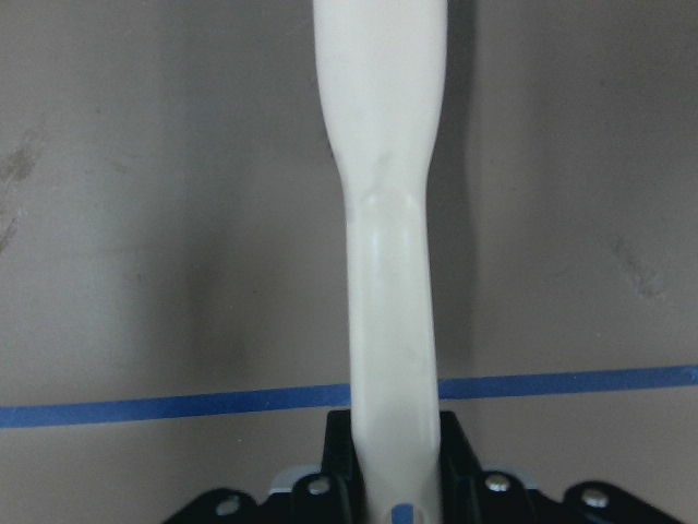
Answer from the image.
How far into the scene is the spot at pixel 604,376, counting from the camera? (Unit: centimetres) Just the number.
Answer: 22.6
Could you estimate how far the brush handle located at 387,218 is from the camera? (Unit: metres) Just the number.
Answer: 0.145
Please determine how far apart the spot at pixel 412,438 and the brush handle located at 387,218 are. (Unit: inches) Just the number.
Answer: 2.4
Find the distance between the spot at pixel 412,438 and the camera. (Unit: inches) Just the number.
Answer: 5.4
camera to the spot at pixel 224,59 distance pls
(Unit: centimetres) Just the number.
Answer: 19.7
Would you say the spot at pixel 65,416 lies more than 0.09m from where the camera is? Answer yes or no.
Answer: yes
